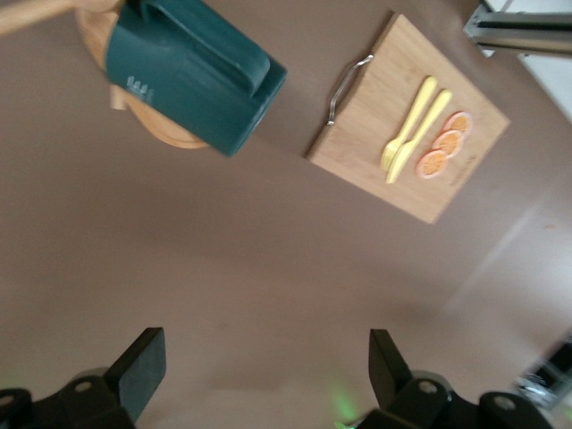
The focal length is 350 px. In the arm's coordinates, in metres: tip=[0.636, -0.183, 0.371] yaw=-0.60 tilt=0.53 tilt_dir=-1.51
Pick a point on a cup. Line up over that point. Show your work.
Cup: pixel (192, 76)
Spot straight below the gripper: (188, 144)
Offset right in the picture ≈ -0.005 m
Offset up in the picture ≈ 0.110 m
Picture right, in the arm's axes = (cos(yaw), sin(yaw)) = (cos(-0.60), sin(-0.60)) = (0.825, -0.565)
Picture up, in the arm's axes = (-sin(yaw), cos(yaw)) = (0.565, 0.825)
Move = offset right × picture right + offset up × picture up = -0.005 × (0.825, -0.565) + 0.110 × (0.565, 0.825) = (0.058, 0.094) m
Target = tip + move = (0.636, -0.183) + (0.058, 0.094) = (0.694, -0.089) m
Length of the move = √(0.058² + 0.094²) = 0.110 m
Lined up to begin with (within 0.02 m)? 0.110 ≥ 0.02, so no
